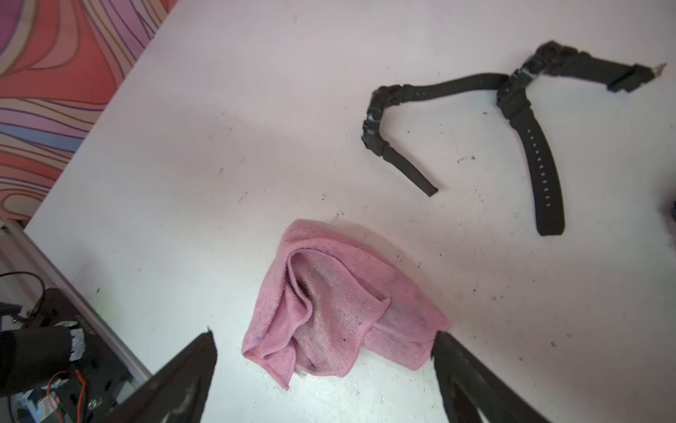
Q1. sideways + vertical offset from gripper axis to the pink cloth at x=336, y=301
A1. You'd move 0.3 inches to the right and 3.1 inches down.

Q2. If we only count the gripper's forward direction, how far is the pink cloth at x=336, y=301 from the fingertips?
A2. Approx. 3.8 inches.

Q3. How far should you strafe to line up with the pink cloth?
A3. Something like 0.3 inches to the right.

